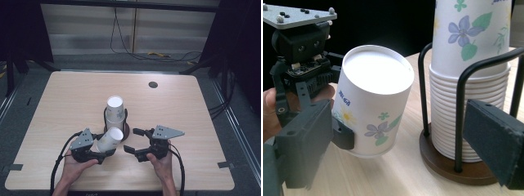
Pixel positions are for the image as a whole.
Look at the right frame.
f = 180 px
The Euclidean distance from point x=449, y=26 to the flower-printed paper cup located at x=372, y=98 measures 0.089 m.
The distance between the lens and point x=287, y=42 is 0.159 m.
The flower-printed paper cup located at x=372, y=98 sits 0.116 m from the camera.
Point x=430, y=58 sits 0.531 m from the camera.
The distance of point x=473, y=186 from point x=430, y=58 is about 0.404 m.
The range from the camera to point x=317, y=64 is 0.194 m.
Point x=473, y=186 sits 0.185 m from the camera.
